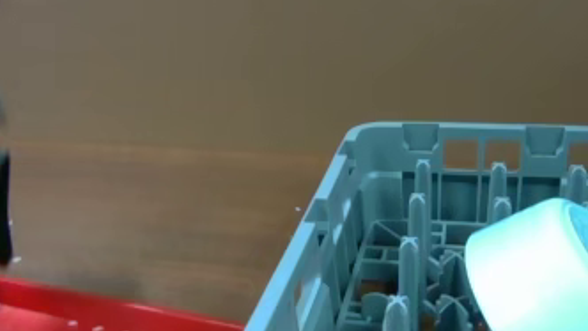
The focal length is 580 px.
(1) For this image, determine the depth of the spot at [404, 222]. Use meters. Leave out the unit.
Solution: 0.455
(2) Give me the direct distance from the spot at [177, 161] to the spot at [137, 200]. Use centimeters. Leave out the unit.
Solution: 9.6
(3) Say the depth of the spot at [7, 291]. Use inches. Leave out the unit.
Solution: 17.8
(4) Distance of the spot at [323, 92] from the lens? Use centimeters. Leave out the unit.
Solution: 63.4
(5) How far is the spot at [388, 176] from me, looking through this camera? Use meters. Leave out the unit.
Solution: 0.455
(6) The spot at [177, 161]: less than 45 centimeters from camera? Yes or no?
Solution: No.
